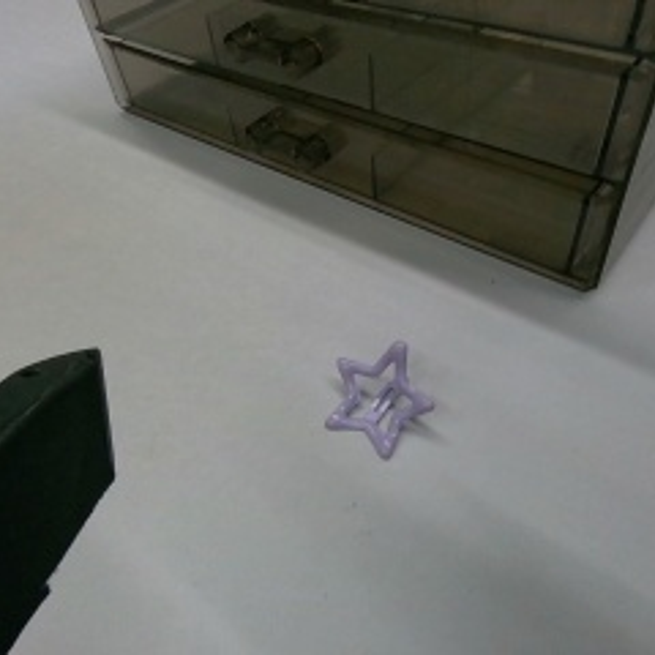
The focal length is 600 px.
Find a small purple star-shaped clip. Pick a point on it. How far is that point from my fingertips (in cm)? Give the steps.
Where the fingertips would meet: pixel (384, 361), depth ~ 11.2 cm
Small purple star-shaped clip: pixel (399, 402), depth ~ 16.0 cm
Forward = object depth - fingertip depth = 16.0 - 11.2 = 4.8 cm
Right of the fingertips ~ 0.8 cm
Down from the fingertips ~ 1.4 cm
Straight-line distance = sqrt(forward**2 + right**2 + down**2) = sqrt(4.8**2 + 0.8**2 + 1.4**2) = 5.1 cm
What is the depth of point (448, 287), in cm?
18.6
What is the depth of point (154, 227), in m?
0.22
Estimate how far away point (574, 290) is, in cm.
18.0
